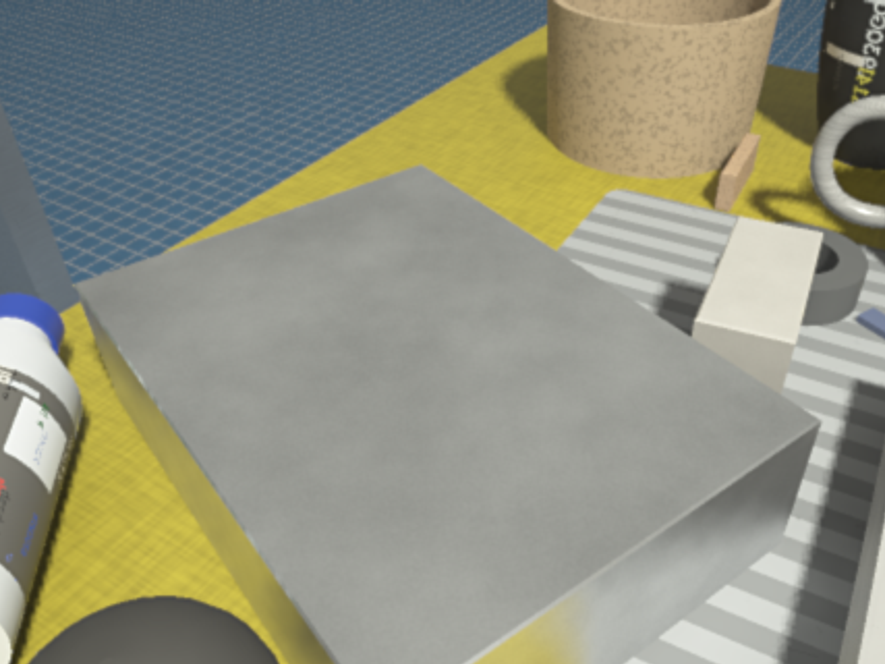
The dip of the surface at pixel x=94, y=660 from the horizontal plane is 8 deg.
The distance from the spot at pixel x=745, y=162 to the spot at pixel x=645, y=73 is 2.8 inches.
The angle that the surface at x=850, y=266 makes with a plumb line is 90 deg.
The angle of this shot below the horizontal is 37 deg.
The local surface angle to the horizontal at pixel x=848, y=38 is 85 deg.
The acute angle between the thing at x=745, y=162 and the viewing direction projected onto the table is 31 deg.
